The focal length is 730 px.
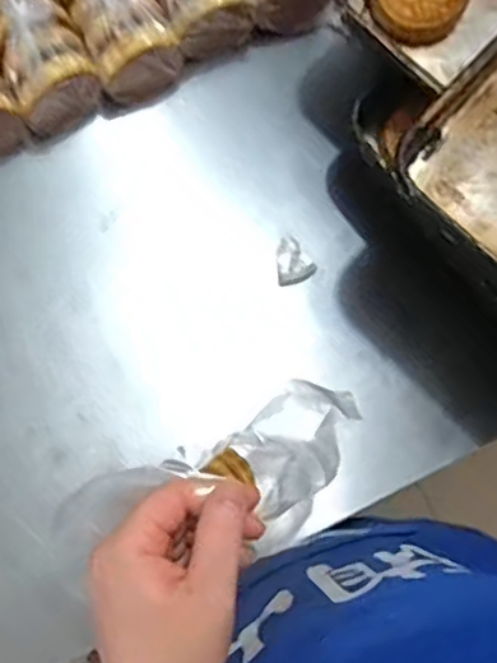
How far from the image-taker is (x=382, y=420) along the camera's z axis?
2.123 feet

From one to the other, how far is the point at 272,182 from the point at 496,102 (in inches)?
7.82

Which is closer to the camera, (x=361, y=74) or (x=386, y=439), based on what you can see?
(x=386, y=439)

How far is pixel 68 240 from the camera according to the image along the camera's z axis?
2.172ft

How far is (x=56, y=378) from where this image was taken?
24.82 inches

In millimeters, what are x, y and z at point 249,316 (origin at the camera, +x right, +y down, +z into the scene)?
(-1, -12, 666)

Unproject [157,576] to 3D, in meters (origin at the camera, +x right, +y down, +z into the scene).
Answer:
(-0.041, 0.111, 0.320)

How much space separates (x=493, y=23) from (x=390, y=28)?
0.300ft

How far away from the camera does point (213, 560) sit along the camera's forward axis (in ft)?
1.065

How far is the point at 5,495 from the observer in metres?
0.600

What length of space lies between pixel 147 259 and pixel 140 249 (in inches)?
0.44

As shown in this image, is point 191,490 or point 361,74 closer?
point 191,490

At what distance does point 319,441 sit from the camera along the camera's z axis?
54.4 cm

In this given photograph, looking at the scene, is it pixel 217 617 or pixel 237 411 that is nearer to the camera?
pixel 217 617

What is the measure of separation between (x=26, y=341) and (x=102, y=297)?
3.13 inches

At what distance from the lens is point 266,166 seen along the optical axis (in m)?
0.694

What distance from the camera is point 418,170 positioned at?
0.569 m

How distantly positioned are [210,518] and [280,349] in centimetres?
33.8

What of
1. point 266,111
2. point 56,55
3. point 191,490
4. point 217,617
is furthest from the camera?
point 266,111

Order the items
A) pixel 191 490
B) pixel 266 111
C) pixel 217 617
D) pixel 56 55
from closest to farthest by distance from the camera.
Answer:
pixel 217 617, pixel 191 490, pixel 56 55, pixel 266 111

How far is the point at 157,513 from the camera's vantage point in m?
0.337

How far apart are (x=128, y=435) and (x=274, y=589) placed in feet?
0.697

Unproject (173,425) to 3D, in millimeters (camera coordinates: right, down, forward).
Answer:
(-66, 82, 625)
